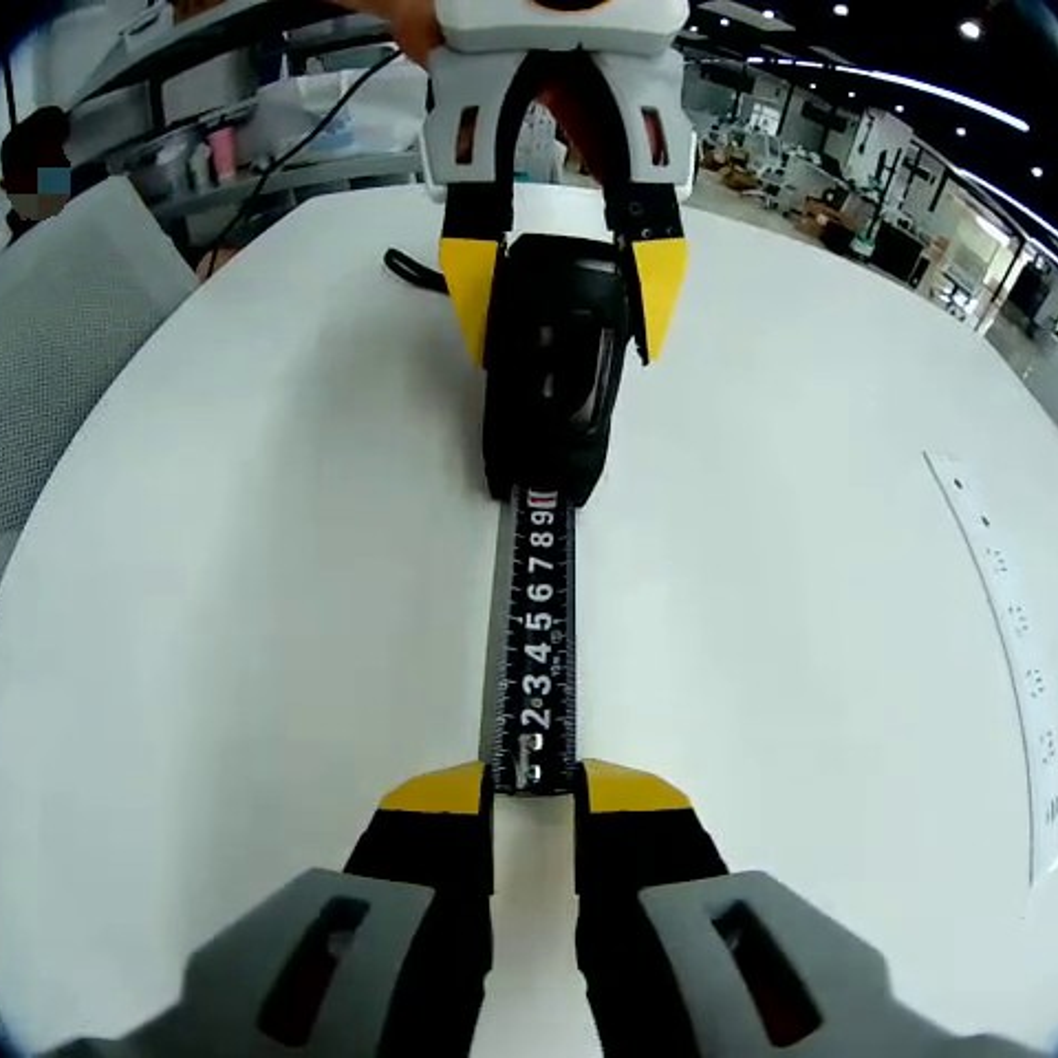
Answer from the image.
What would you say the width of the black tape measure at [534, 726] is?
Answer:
21 mm
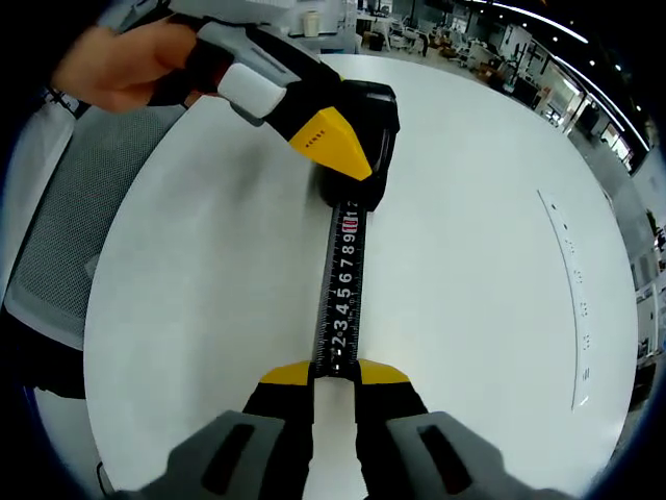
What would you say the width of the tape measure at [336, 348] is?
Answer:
22 mm
